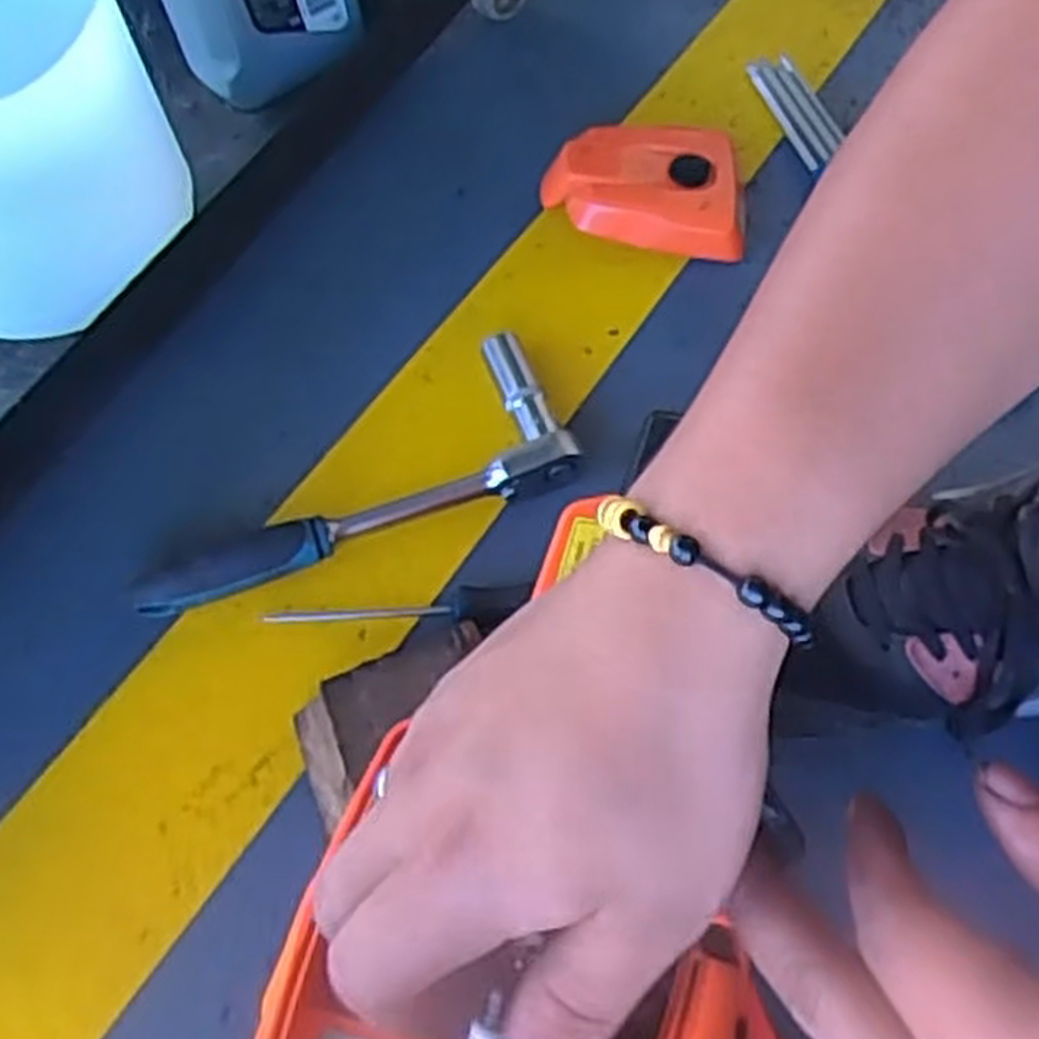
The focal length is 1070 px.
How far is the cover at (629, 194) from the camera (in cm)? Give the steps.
Edges: (540, 183), (742, 197)
True span ≈ 13.3 cm
Apparent span = √((742 − 540)² + (197 − 183)²) = 202 px
Depth = focal length × true span / apparent span = 1070 × 13.3 / 202 = 70.5 cm
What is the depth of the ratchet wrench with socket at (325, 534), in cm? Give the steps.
Edges: (148, 615), (522, 349)
True span ≈ 24.7 cm
Apparent span = √((522 − 148)² + (615 − 349)²) = 459 px
Depth = focal length × true span / apparent span = 1070 × 24.7 / 459 = 57.6 cm
